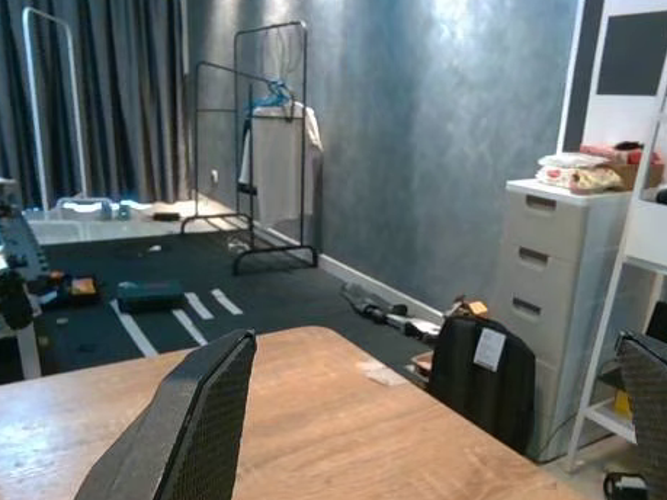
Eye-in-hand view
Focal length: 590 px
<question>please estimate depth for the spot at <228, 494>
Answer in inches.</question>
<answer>3.6</answer>
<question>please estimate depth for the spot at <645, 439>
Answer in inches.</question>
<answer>3.7</answer>
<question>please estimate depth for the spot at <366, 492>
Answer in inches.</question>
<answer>15.5</answer>
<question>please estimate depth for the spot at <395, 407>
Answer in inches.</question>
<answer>20.0</answer>
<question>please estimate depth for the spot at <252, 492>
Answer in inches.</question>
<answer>15.5</answer>
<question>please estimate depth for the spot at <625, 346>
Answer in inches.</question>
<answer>4.1</answer>
